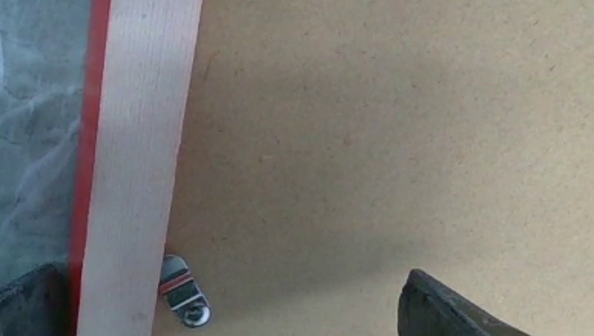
Q: From where this photo was taken, how far away is the spot at pixel [286, 260]? (Unit: millimetres) A rough figure will do. Don't use digits.
A: One hundred sixty-seven millimetres.
Q: From where this photo was taken, how far away is the spot at pixel [479, 201]? (Unit: millimetres) A rough figure will do. Don't use digits.
A: One hundred eighty-two millimetres.
Q: From where this photo was taken, how far away is the spot at pixel [186, 68]? (Unit: millimetres) A rough figure will do. Don't use digits.
A: One hundred thirty-two millimetres.
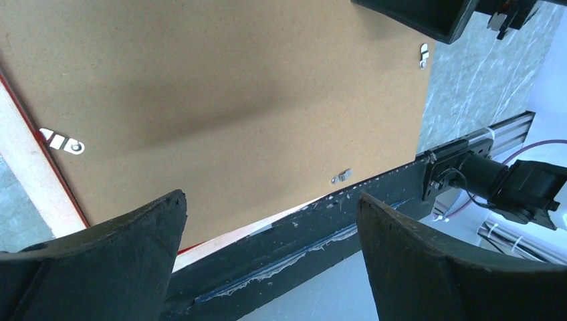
Q: From where this photo was taken, how far away is the spot at pixel [261, 55]? (Unit: millimetres) A rough figure will do. Don't use digits.
A: Two hundred two millimetres.
Q: From where this photo was taken, how far away is the spot at pixel [400, 243]? (Unit: millimetres) A rough figure will do. Don't use digits.
A: Ninety-three millimetres.
Q: From where this photo was taken, how far away is the spot at pixel [531, 89]? (Unit: millimetres) A rough figure will do. Don't use digits.
A: Five hundred sixty-eight millimetres.
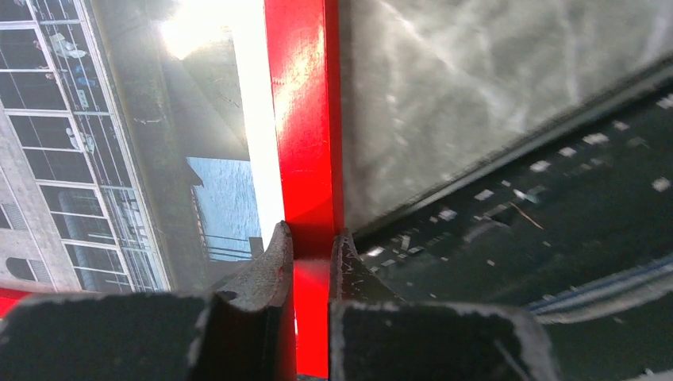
Q: From where this photo was taken, how far away is the spot at pixel [427, 152]? (Unit: millimetres) A rough figure will do. Don't use digits.
A: One hundred thirty-six millimetres.
Q: From where this photo was taken, how far away is the spot at pixel [574, 352]? (Unit: millimetres) A rough figure will do. Don't use digits.
A: One hundred fifty-five millimetres.
Q: From where this photo was taken, how far away is the spot at pixel [637, 134]? (Unit: millimetres) A rough figure will do. Don't use digits.
A: One hundred seventeen millimetres.
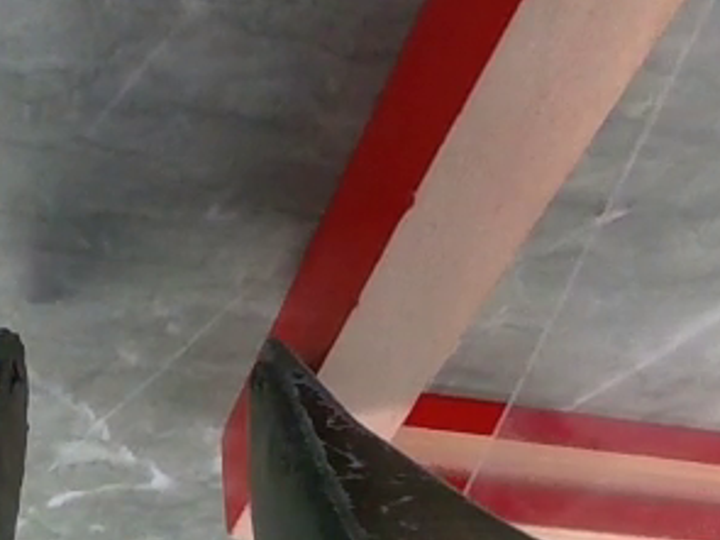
Q: From where this photo was taken, how far away is the spot at pixel [3, 313]? (Unit: millimetres) A rough figure will do. Don't use digits.
A: One hundred fifty-four millimetres.
Q: From where this photo was taken, how far away is the spot at pixel [648, 411]? (Unit: millimetres) A rough figure will do. Don't use digits.
A: One hundred ninety-seven millimetres.
Q: From where this photo was taken, how far away is the spot at pixel [140, 28]? (Unit: millimetres) A rough figure will do. Don't use digits.
A: One hundred twenty-two millimetres.
